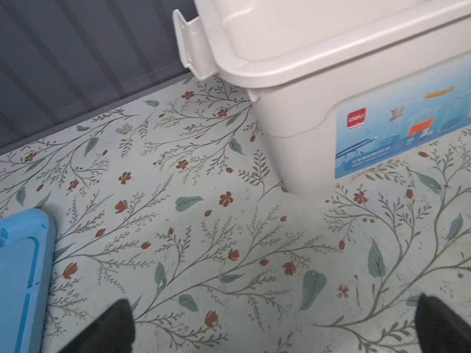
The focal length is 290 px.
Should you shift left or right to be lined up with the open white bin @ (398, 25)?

Right

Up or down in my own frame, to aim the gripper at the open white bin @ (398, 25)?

Up

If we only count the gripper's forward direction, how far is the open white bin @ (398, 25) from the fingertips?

11.1 centimetres

